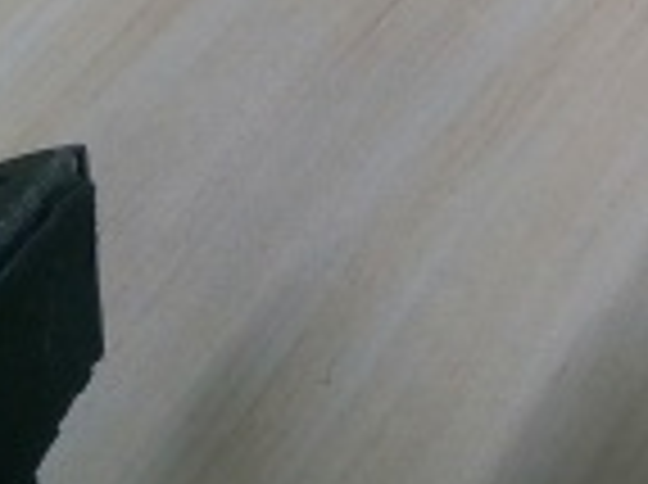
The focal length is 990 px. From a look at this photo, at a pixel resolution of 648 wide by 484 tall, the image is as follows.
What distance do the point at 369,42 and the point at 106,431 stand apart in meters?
0.064

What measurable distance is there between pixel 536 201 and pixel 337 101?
3.1 centimetres

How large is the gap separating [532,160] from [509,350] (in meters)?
0.027

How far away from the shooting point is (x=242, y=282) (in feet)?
0.433

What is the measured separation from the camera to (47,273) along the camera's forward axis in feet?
0.274

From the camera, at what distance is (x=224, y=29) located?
0.473 feet

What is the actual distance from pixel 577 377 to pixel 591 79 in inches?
1.71

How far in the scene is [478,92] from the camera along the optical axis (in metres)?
0.139

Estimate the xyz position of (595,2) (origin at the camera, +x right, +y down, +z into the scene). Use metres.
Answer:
(0.041, -0.036, 0.143)

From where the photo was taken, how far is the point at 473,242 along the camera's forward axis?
132 mm

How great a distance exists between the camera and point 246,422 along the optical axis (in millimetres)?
126

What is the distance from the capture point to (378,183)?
13.5cm

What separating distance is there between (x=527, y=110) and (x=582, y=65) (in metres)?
0.011

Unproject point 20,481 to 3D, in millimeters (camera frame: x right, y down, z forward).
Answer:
(-24, 19, 82)

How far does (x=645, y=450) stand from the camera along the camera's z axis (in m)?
0.123

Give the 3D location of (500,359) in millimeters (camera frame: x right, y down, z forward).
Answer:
(23, 15, 127)

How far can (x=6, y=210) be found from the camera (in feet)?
0.263
